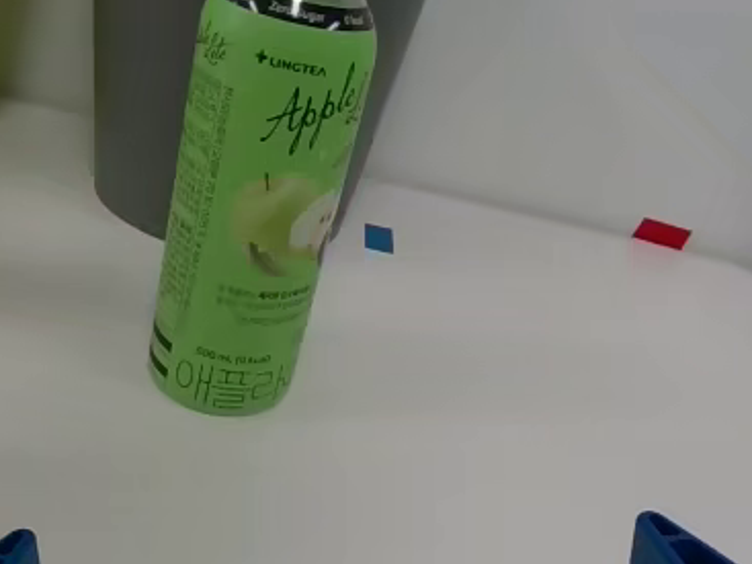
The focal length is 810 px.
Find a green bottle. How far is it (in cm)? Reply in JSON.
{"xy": [283, 66], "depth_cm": 25.7}
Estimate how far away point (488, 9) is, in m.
0.547
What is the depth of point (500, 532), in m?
0.318
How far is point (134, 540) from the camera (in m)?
0.271
